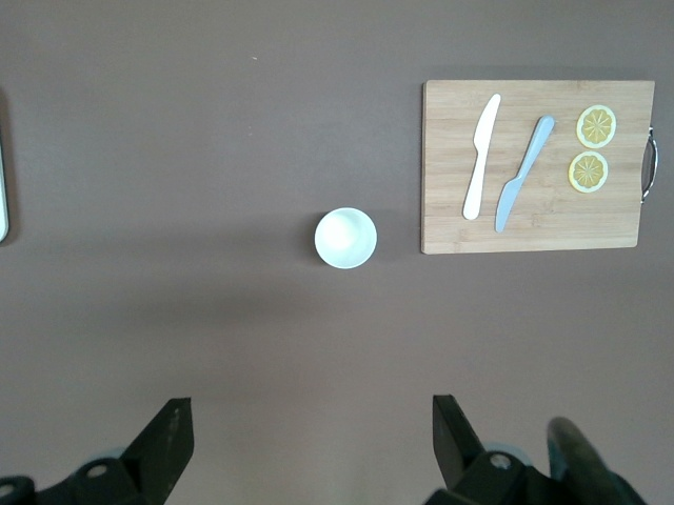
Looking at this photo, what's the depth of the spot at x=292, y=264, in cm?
Maybe 58.9 cm.
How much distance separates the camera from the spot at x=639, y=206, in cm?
The depth is 60.2 cm.
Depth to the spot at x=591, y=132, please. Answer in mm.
Looks like 577 mm.
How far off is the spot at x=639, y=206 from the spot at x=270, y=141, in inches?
Roughly 21.7 in in a straight line.
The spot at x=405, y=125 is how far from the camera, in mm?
Around 570 mm.
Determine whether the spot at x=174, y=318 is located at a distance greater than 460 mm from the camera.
Yes.
